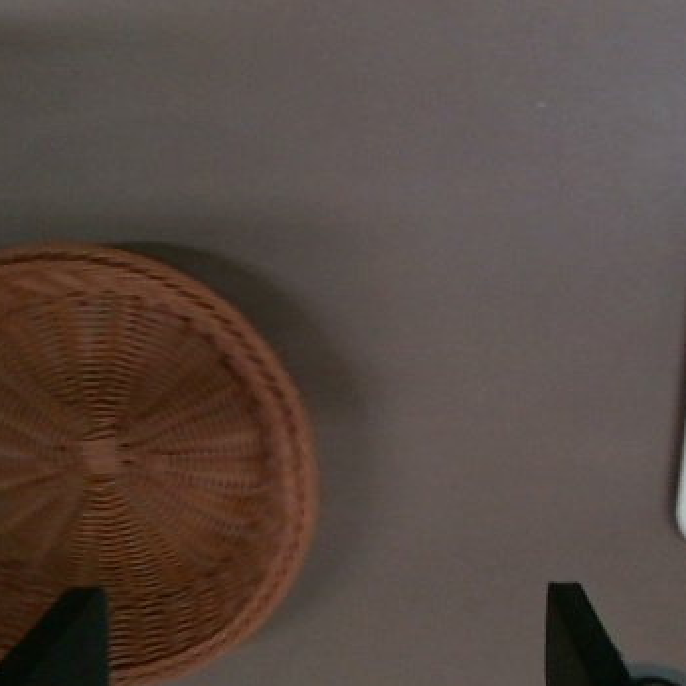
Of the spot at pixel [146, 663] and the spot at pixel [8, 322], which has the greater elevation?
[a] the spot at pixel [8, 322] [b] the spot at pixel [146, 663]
b

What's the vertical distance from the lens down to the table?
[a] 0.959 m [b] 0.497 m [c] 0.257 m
b

